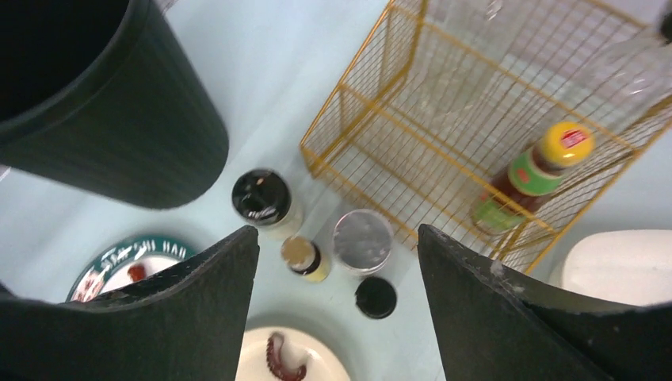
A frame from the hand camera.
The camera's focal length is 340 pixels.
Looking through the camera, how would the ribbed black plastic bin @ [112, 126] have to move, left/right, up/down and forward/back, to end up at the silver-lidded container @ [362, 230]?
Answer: Right: 20.9 cm, down: 8.9 cm, forward: 3.2 cm.
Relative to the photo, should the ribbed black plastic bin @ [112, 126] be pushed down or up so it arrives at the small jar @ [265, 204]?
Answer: Down.
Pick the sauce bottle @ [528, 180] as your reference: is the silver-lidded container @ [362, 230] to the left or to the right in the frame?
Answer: Left.
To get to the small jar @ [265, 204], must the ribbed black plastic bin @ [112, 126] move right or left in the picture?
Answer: Right.
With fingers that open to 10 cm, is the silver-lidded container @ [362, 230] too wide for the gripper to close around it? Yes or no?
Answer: No.
